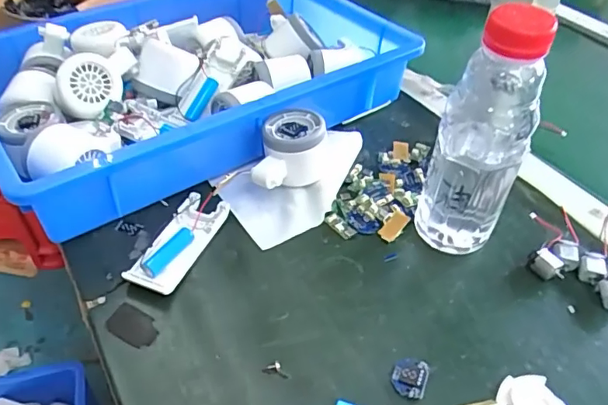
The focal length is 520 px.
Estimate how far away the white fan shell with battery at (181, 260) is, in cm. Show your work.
Edges: (219, 200), (144, 288)
Real size ≈ 9.6 cm
Size in pixels = sqrt((219 - 144)^2 + (288 - 200)^2) = 116 px
Depth = focal length * real size / size in pixels = 520 * 9.6 / 116 = 43.0 cm
